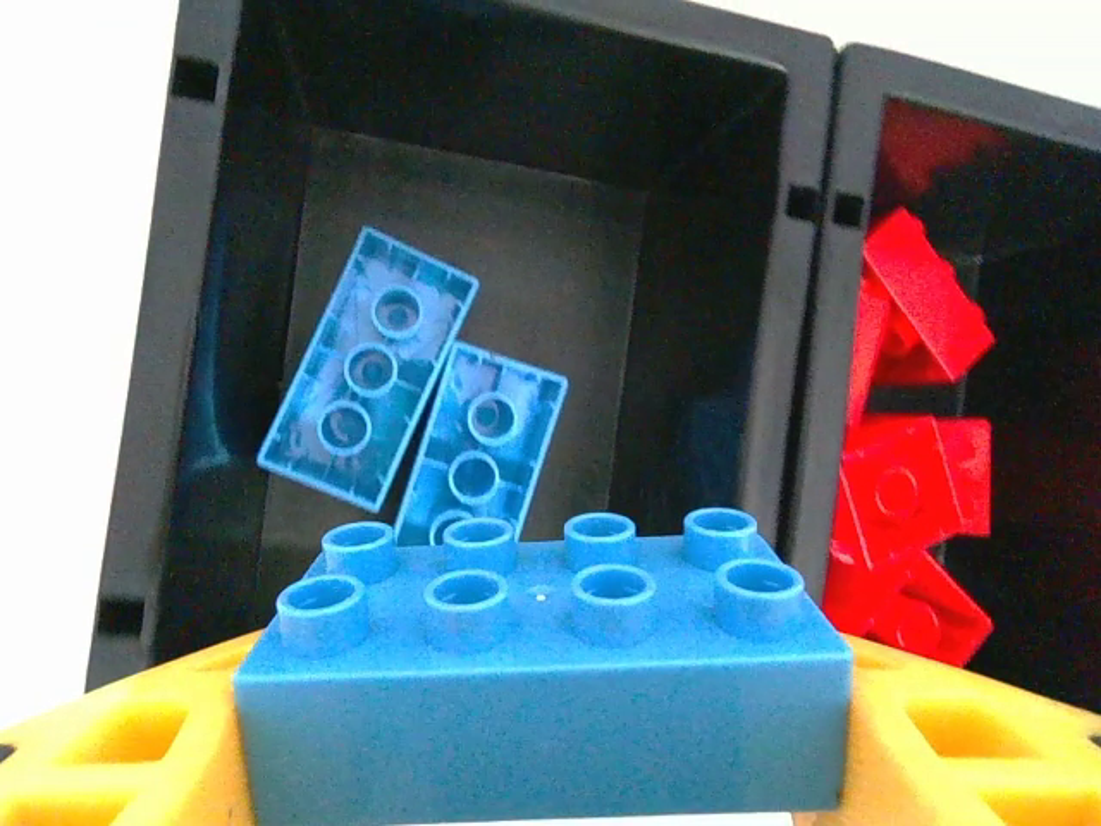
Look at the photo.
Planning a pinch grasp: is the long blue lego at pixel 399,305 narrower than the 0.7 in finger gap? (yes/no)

No

